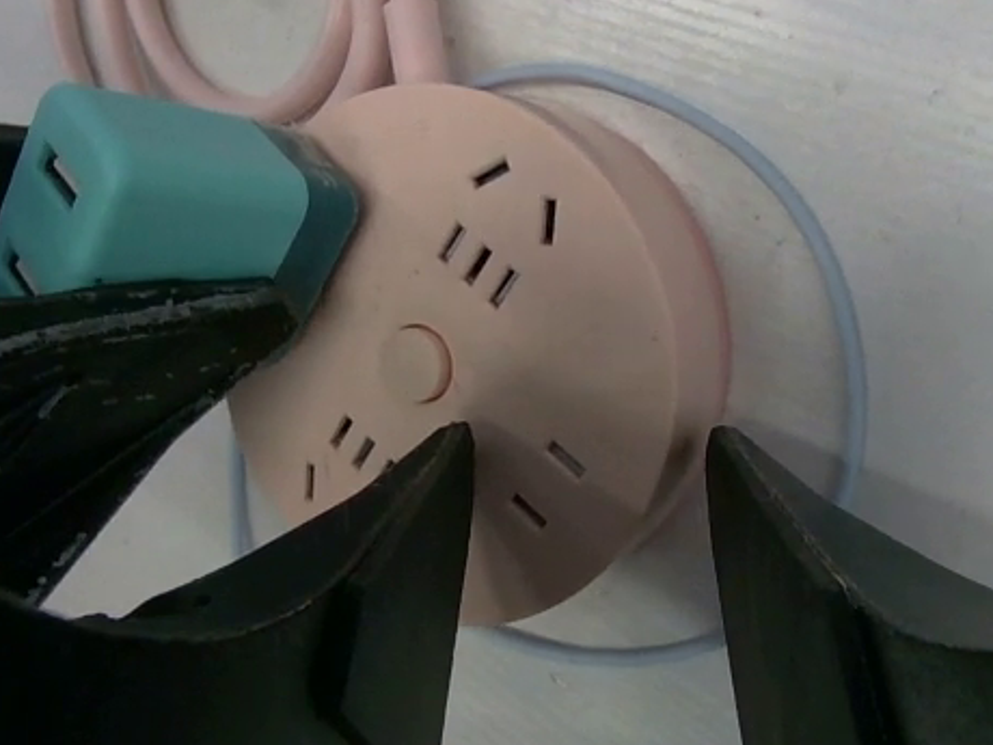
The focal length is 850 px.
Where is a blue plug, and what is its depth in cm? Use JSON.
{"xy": [132, 191], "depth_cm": 11.7}
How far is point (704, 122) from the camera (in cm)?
15.6
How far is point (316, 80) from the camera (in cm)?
18.7
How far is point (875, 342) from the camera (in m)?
0.149
